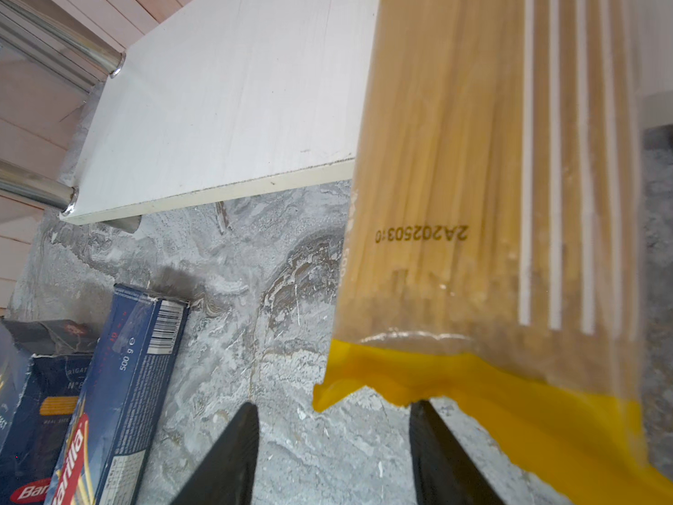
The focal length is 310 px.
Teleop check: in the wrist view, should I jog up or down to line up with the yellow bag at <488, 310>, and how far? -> The yellow bag is 4 centimeters up.
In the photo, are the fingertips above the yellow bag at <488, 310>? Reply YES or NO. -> NO.
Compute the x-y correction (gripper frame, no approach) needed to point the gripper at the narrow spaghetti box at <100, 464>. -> Go 16 centimeters left and 14 centimeters down.
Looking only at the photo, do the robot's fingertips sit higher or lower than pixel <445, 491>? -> The robot's fingertips are higher in the photo.
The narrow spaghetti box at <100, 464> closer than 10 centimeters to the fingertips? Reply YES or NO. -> NO
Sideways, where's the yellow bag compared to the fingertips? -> Looks like 4 centimeters right.
